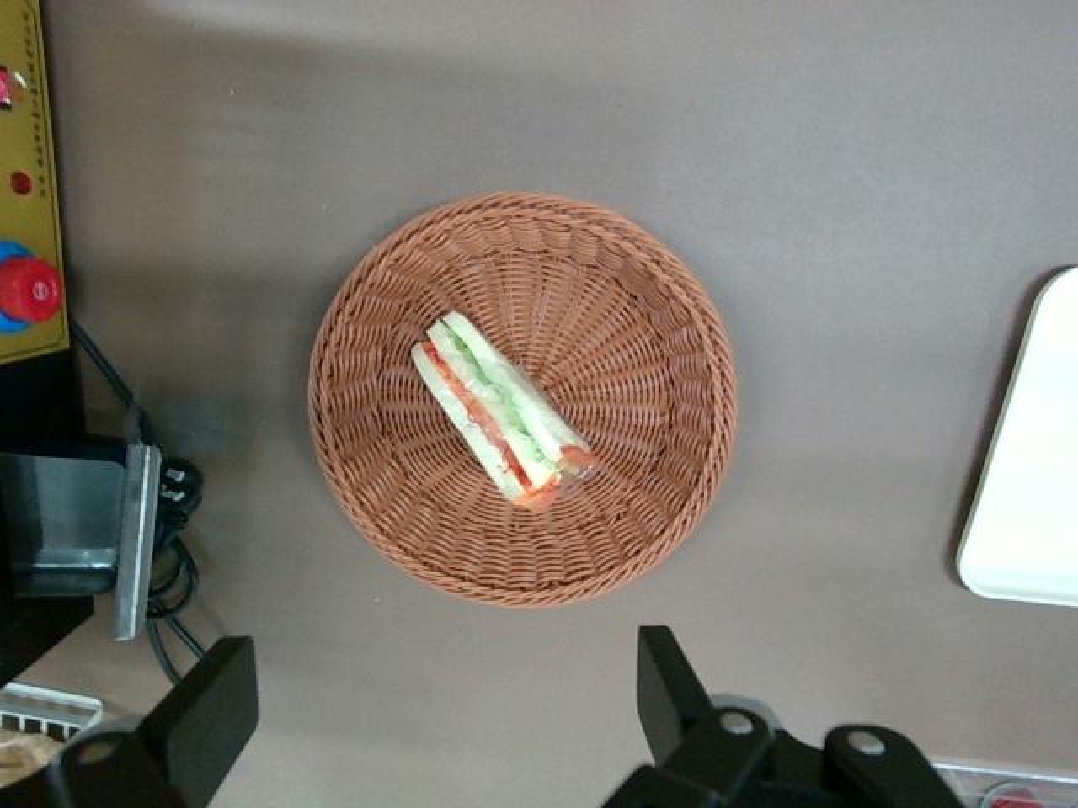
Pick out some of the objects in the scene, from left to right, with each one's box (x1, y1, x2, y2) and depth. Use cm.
white plastic basket: [0, 683, 104, 742]; 57.3 cm
round wicker basket: [308, 194, 736, 606]; 47.4 cm
wrapped sandwich: [411, 311, 596, 510]; 39.5 cm
white plastic tray: [958, 268, 1078, 606]; 51.9 cm

